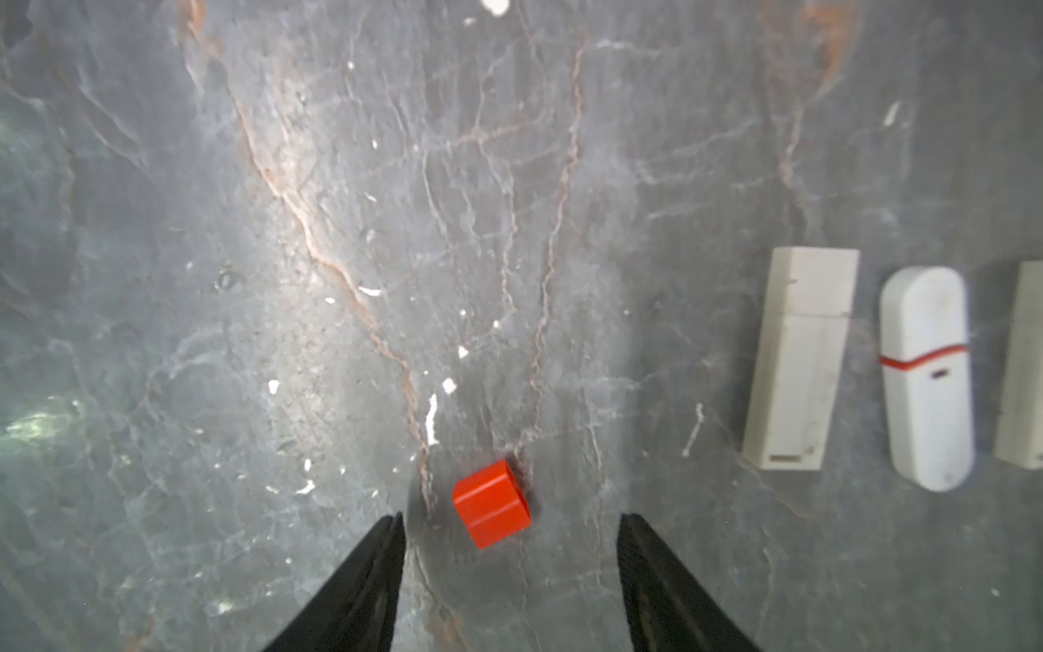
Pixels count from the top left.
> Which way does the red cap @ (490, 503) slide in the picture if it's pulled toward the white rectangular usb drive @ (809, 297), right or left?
Right
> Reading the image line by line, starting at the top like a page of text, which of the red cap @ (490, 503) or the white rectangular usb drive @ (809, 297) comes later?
The red cap
